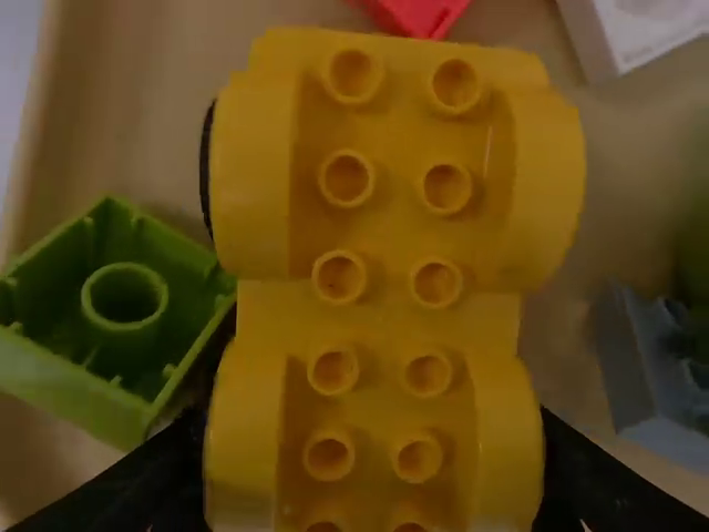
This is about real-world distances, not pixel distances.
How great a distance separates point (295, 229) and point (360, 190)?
0.038 ft

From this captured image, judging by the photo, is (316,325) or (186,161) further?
(186,161)

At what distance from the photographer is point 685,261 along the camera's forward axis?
103 mm

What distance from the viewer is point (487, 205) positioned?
2.62 inches

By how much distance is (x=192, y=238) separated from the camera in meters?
0.10

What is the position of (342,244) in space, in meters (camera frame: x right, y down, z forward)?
(-0.003, -0.004, 0.067)

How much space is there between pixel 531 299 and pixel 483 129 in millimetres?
52

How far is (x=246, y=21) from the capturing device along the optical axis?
3.55 inches

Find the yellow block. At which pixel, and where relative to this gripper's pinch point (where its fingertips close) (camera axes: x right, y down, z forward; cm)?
(387,238), offset (0.3, -3.9, -2.7)

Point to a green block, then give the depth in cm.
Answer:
[68,388], 7.3 cm

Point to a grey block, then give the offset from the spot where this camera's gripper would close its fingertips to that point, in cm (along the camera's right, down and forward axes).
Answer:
[648, 376], offset (5.3, -1.5, -1.5)

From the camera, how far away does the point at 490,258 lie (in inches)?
2.62

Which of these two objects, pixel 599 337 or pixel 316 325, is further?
pixel 599 337

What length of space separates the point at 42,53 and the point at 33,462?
0.09 metres

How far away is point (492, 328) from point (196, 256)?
57mm

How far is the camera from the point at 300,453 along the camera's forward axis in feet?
0.22

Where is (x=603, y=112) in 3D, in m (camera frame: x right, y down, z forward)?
(0.055, -0.036, 0.099)

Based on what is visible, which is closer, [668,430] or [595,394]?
[668,430]

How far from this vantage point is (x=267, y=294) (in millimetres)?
69

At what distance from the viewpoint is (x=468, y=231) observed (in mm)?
68
